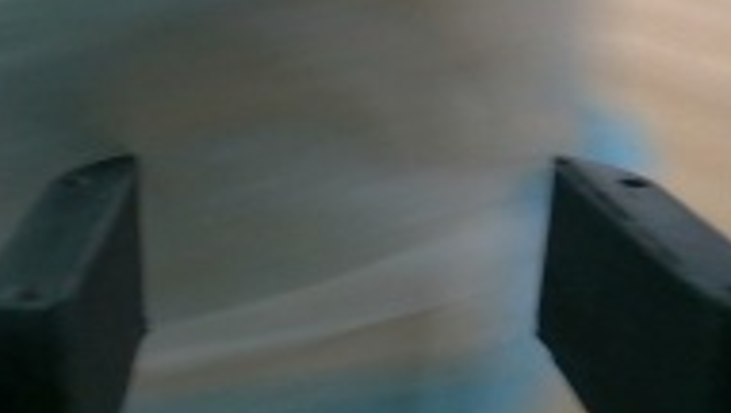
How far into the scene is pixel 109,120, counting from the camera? Maybe 11.6 centimeters.
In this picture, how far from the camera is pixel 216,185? It's 13.3 centimeters away.
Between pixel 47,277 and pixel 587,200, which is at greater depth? The more distant is pixel 587,200.
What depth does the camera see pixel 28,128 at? Maybe 11.3 centimeters.
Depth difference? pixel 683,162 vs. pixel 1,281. Roughly 26.0 centimeters farther from the camera.
